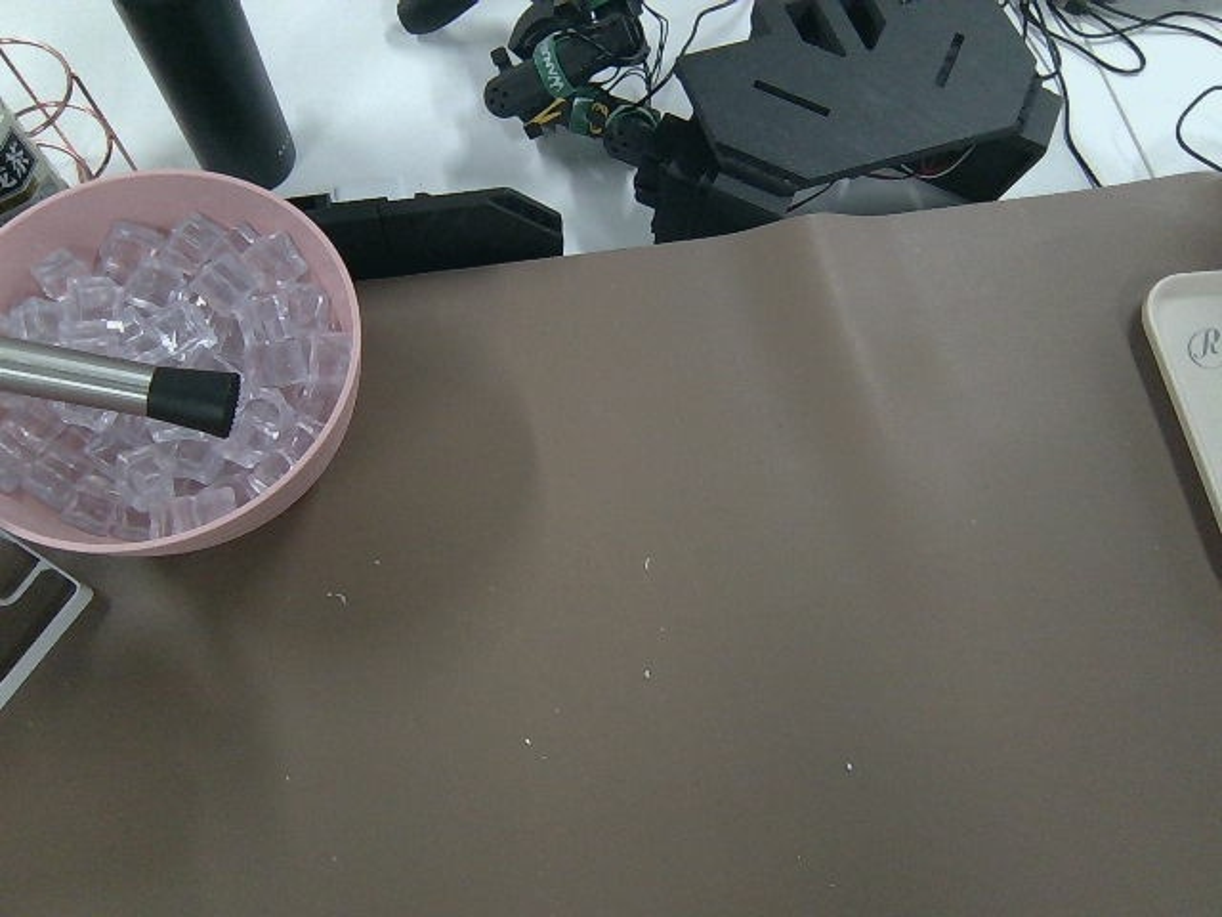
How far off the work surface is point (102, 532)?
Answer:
It's 4.4cm up.
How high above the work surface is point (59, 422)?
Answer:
Its height is 5.7cm.
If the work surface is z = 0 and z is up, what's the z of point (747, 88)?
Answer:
It's 2.1cm up.
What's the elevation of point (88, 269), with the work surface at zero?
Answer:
It's 6.8cm up.
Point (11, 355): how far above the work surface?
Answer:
Its height is 10.9cm.
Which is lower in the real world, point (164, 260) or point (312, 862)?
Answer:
It's point (312, 862).
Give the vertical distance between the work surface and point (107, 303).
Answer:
It's 7.3cm up.
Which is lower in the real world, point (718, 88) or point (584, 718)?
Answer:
Point (584, 718) is lower.
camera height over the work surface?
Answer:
It's 47.6cm up.
